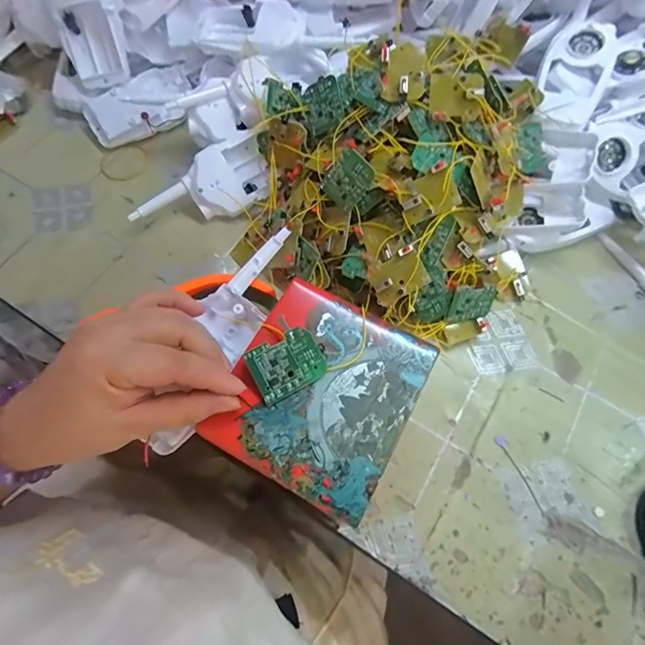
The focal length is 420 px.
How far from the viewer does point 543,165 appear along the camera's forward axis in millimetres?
376

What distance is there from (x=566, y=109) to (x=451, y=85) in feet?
0.404

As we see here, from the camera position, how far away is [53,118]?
17.70 inches

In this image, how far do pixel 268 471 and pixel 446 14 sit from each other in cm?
47.6

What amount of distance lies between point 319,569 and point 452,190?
355 mm

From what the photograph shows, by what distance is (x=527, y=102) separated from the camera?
0.384 m

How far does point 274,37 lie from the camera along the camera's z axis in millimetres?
391

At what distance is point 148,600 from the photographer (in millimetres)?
241

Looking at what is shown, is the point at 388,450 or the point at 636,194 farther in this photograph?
the point at 636,194

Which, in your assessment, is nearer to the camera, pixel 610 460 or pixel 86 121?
pixel 610 460

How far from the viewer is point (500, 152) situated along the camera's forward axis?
13.32 inches

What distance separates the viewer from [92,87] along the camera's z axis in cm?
42.6

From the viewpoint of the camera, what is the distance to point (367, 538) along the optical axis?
304 mm

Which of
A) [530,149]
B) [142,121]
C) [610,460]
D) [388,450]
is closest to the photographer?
[388,450]

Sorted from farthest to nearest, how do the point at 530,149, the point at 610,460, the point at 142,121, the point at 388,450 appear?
the point at 142,121 → the point at 530,149 → the point at 610,460 → the point at 388,450

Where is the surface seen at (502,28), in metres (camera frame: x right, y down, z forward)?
(0.164, -0.267, 0.380)

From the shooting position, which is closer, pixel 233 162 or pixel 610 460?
pixel 610 460

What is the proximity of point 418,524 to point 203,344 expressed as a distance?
208 mm

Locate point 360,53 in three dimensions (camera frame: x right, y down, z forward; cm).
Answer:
(3.5, -24.6, 38.3)

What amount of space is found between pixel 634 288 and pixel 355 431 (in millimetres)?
319

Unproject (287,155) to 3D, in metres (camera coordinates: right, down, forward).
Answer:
(-0.031, -0.146, 0.367)

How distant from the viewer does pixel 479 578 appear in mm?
295

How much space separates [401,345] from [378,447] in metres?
0.065
